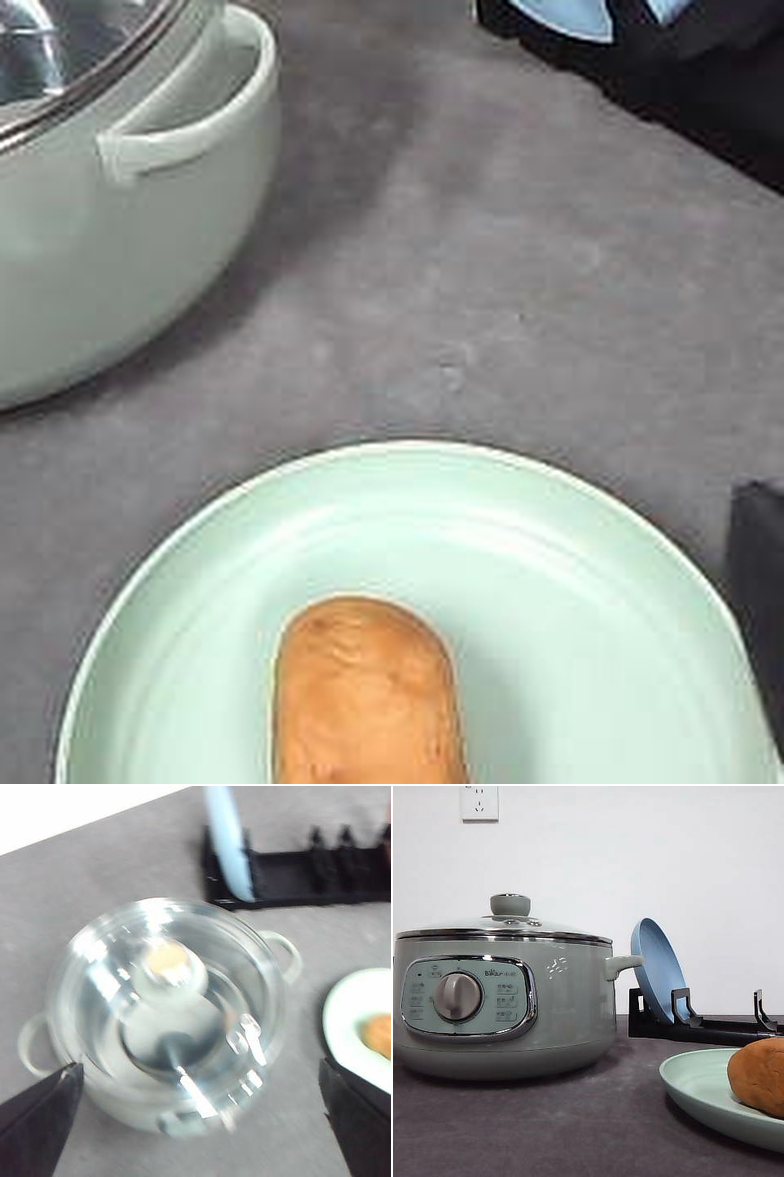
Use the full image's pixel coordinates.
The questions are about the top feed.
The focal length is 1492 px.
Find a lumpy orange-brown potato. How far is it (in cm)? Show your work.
Position in the image: (375, 766)
Edges: (273, 775), (465, 761)
Size in the image = √((465 - 273)² + (775 - 761)²) = 193 px
Physical size ≈ 5.0 cm
Distance from the camera = focal length × physical size / size in the image = 1492 × 5.0 / 193 = 38.7 cm
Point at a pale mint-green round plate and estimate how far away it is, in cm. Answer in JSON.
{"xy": [182, 693], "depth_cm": 45.8}
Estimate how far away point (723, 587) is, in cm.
11.1
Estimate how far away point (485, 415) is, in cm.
51.6
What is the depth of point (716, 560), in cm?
11.3
